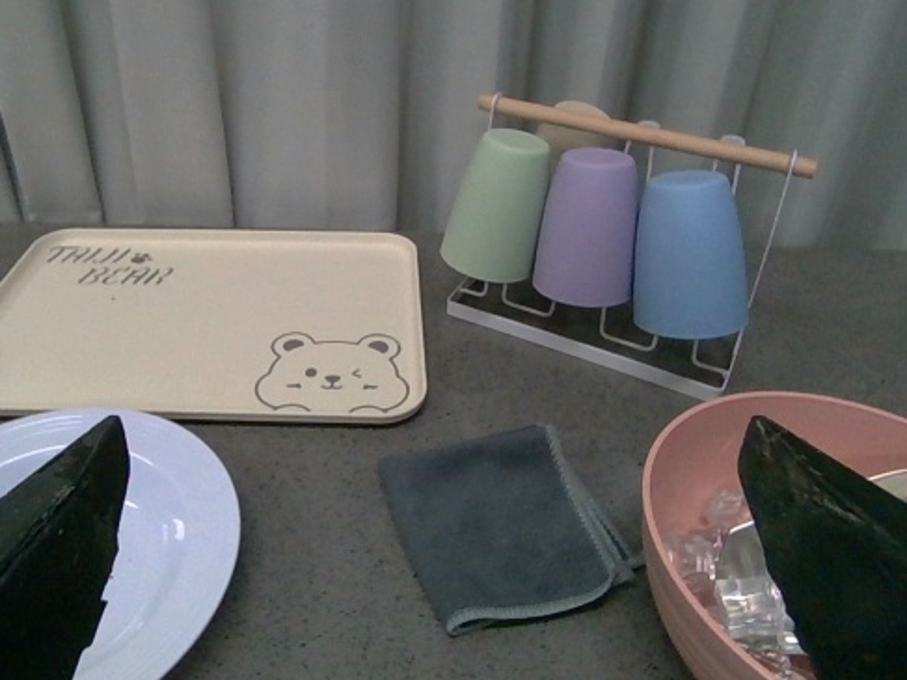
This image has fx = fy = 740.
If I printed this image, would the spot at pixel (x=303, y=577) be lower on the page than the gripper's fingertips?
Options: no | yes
yes
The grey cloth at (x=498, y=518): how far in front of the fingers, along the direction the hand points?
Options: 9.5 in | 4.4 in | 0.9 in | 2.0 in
9.5 in
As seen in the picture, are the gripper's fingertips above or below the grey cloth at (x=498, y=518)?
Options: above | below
above
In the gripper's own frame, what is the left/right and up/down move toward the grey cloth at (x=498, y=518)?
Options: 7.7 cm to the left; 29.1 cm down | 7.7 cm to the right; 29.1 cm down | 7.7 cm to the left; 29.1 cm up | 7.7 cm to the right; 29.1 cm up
7.7 cm to the right; 29.1 cm down
